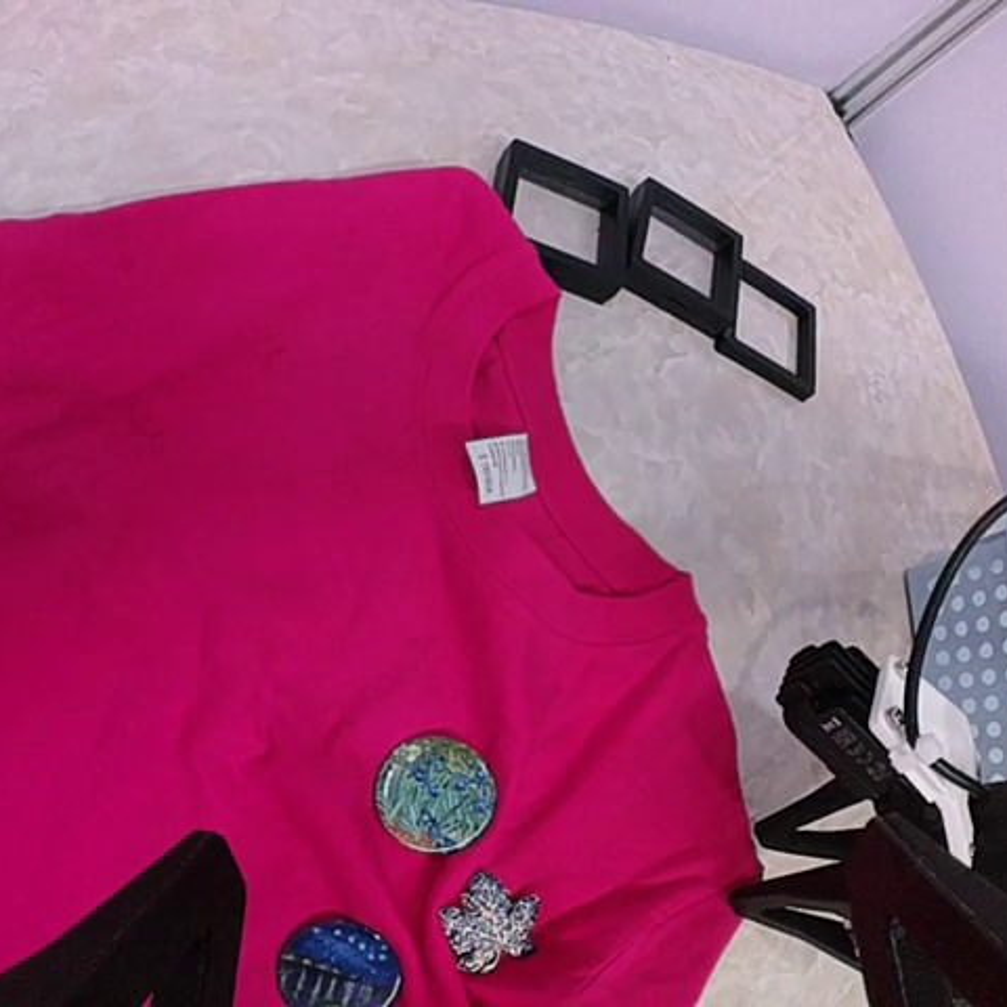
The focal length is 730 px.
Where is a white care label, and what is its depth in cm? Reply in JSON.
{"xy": [502, 466], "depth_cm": 28.4}
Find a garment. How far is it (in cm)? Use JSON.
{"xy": [185, 565], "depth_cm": 23.6}
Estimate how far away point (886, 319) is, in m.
0.483
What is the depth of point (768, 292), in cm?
41.8
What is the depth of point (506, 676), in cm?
27.3
